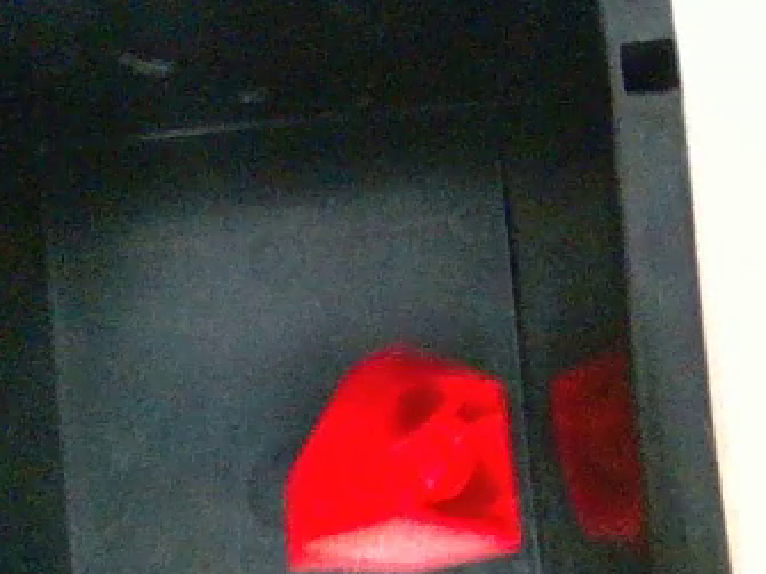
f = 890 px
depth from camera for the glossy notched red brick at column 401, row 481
161 millimeters.

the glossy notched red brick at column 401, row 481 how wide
42 millimeters.

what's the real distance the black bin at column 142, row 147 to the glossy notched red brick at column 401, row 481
91 millimeters.

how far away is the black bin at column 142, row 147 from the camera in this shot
189 millimeters.

